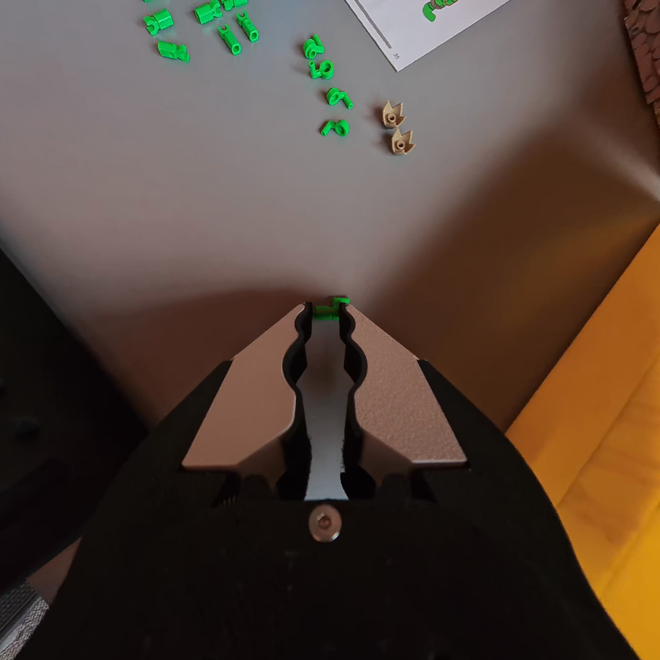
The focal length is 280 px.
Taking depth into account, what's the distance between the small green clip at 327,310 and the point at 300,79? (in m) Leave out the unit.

0.138

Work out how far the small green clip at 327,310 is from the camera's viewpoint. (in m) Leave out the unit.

0.151

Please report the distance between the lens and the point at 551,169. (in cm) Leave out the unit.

18.6

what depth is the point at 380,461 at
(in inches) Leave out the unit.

2.7

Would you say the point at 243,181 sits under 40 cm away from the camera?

Yes.

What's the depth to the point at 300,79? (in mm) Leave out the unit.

163

